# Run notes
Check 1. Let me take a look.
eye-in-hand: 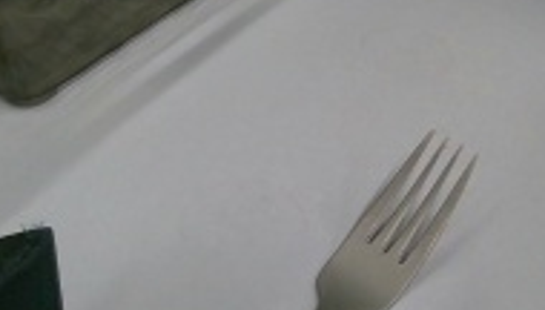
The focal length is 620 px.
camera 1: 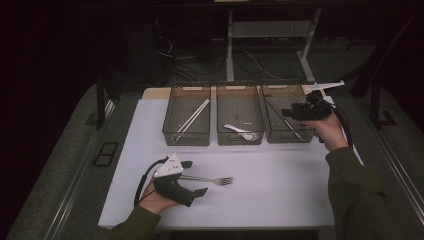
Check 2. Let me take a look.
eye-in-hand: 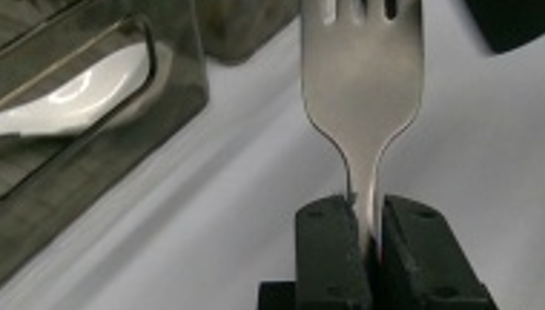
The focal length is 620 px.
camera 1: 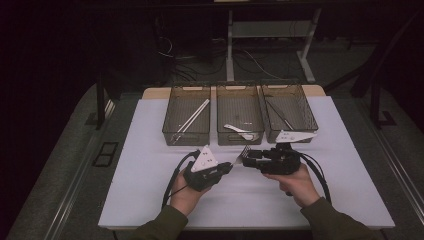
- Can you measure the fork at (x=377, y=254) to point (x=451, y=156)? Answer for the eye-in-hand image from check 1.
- 2.2 inches
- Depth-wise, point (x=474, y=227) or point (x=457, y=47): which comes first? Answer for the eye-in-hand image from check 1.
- point (x=474, y=227)
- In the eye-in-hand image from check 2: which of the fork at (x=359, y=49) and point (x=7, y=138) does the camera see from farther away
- point (x=7, y=138)
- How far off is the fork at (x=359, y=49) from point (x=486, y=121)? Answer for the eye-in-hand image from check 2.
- 7.0 inches
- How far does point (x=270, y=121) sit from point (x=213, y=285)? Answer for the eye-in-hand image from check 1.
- 3.0 inches
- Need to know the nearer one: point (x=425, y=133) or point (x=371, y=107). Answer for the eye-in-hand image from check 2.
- point (x=371, y=107)
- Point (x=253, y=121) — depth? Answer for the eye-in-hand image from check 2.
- 11.1 inches
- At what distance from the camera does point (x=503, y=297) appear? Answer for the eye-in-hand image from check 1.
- 7.0 inches
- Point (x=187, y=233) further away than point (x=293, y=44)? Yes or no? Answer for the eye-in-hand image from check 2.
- no
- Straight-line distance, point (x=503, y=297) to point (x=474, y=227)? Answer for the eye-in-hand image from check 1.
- 1.1 inches
